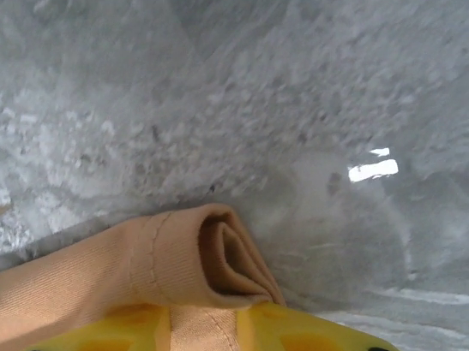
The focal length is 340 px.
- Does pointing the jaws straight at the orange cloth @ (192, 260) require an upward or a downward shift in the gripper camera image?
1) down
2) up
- 2)
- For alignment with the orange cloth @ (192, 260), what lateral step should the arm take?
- Left by 0.3 cm
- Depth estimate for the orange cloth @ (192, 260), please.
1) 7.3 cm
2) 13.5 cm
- 1)
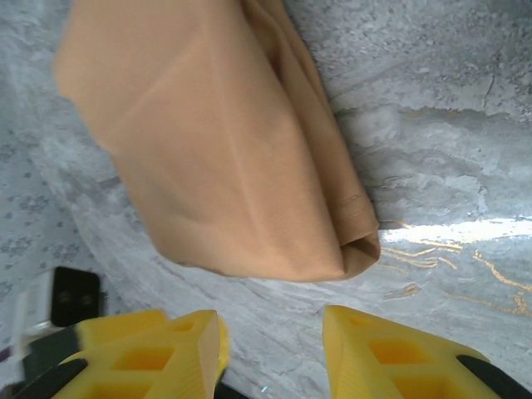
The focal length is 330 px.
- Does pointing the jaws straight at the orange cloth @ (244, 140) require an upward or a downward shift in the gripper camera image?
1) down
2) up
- 2)
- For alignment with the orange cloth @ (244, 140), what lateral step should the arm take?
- Left by 1.0 cm
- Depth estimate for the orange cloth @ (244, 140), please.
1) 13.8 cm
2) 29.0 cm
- 1)
